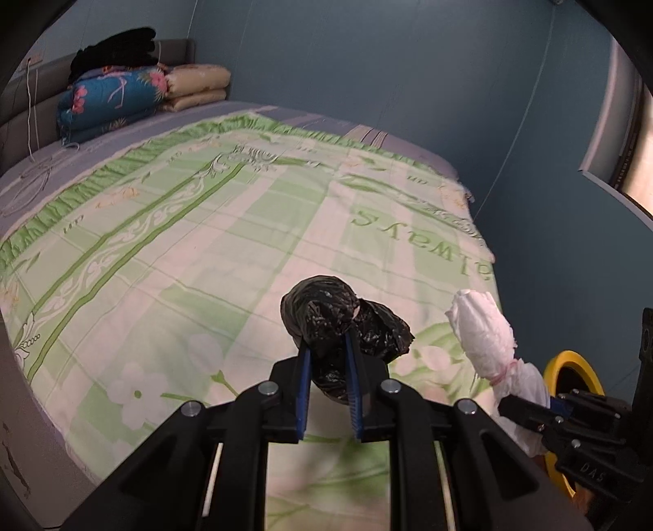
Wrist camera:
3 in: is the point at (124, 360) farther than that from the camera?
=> Yep
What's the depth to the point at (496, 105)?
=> 39.7 in
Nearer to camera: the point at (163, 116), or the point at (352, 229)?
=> The point at (352, 229)
